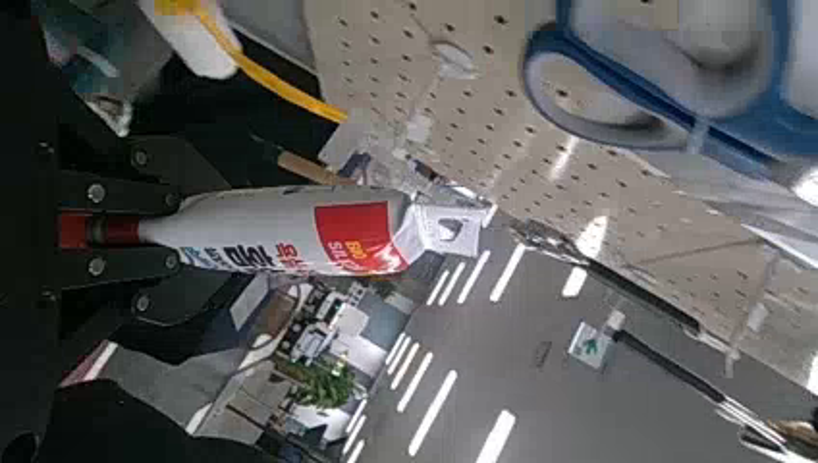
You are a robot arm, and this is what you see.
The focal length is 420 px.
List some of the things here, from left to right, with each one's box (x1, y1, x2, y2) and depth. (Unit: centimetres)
1. beige pegboard: [305, 0, 818, 386]; 35.8 cm
2. blue handled scissors: [523, 0, 818, 179]; 11.7 cm

